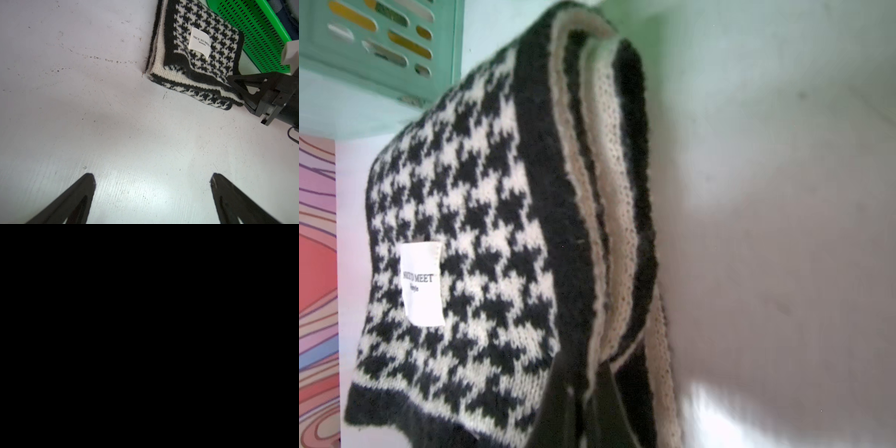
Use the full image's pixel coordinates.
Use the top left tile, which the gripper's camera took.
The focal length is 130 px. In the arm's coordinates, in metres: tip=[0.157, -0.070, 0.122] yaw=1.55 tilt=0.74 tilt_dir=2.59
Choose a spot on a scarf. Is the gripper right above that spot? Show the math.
Scarf: at (201, 62)
Spot straight below the gripper: (121, 154)
Gap right in the image: about 0.133 m
Gap up in the image: about 0.154 m
Image right, in the arm's axes = (cos(yaw), sin(yaw)) = (cos(1.55), sin(1.55)) = (0.021, 1.000)
Image up, in the arm's axes = (-sin(yaw), cos(yaw)) = (-1.000, 0.021)
Move = gap right * image right + gap up * image up = 0.133 * (0.021, 1.000) + 0.154 * (-1.000, 0.021) = (-0.151, 0.136) m
Goal = tip + move = (0.157, -0.070) + (-0.151, 0.136) = (0.006, 0.066) m
Distance to move = sqrt((-0.151)^2 + 0.136^2) = 0.203 m
Lined up (within 0.02 m)? 0.203 >= 0.02, so no
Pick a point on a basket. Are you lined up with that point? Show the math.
Basket: at (253, 29)
Spot straight below the gripper: (121, 154)
Gap right in the image: about 0.294 m
Gap up in the image: about 0.262 m
Image right, in the arm's axes = (cos(yaw), sin(yaw)) = (cos(1.55), sin(1.55)) = (0.021, 1.000)
Image up, in the arm's axes = (-sin(yaw), cos(yaw)) = (-1.000, 0.021)
Move = gap right * image right + gap up * image up = 0.294 * (0.021, 1.000) + 0.262 * (-1.000, 0.021) = (-0.256, 0.300) m
Goal = tip + move = (0.157, -0.070) + (-0.256, 0.300) = (-0.099, 0.230) m
Distance to move = sqrt((-0.256)^2 + 0.300^2) = 0.394 m
Lined up (within 0.02 m)? 0.394 >= 0.02, so no
